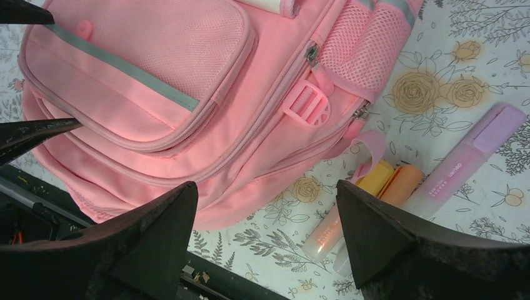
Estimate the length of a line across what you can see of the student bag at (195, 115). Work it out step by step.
Physical size ≈ 35.0 cm
Endpoints: (23, 115), (365, 115)
Size in pixels = 365 − 23 = 342 px
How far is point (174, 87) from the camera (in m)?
0.209
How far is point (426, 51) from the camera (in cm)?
25.7
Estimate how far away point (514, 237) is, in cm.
22.2
